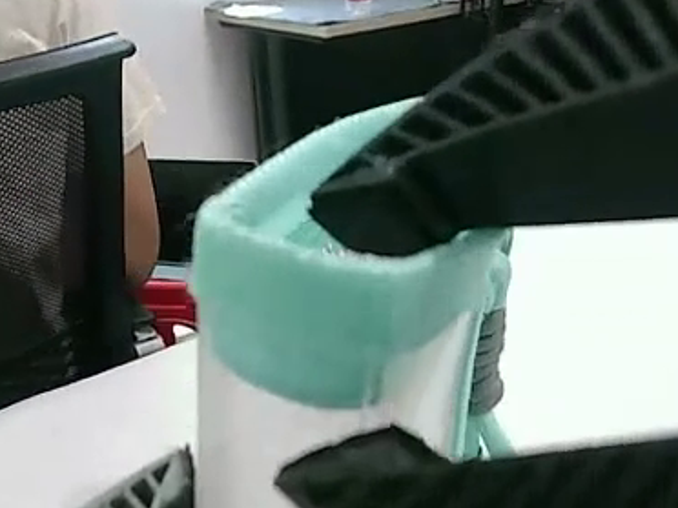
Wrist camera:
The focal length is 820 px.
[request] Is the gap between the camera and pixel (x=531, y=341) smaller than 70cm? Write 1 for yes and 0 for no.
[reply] 1
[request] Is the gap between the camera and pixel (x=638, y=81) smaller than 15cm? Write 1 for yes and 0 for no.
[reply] 1
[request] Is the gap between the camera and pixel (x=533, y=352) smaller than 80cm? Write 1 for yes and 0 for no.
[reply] 1
